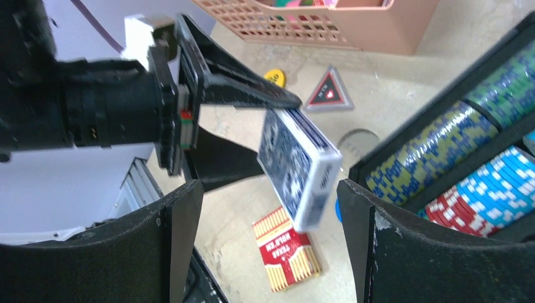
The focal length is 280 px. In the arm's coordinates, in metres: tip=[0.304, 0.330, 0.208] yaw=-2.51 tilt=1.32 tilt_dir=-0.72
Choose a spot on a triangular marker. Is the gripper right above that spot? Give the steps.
Triangular marker: pixel (329, 98)
Going straight down, the gripper lands at: (306, 194)
Gap right in the picture ≈ -0.047 m, ignoring height (the point only appears right of the landing spot because of the viewpoint)
Gap up in the picture ≈ 0.157 m
Picture right, in the arm's axes = (cos(yaw), sin(yaw)) = (cos(-2.51), sin(-2.51)) = (-0.807, -0.590)
Picture up, in the arm's axes = (-sin(yaw), cos(yaw)) = (0.590, -0.807)
Move = gap right · picture right + gap up · picture up = -0.047 · (-0.807, -0.590) + 0.157 · (0.590, -0.807) = (0.131, -0.099) m
Goal = tip + move = (0.304, 0.330) + (0.131, -0.099) = (0.435, 0.231) m
Length of the move = √(0.131² + (-0.099)²) = 0.164 m
Lined up (within 0.02 m)? 0.164 ≥ 0.02, so no
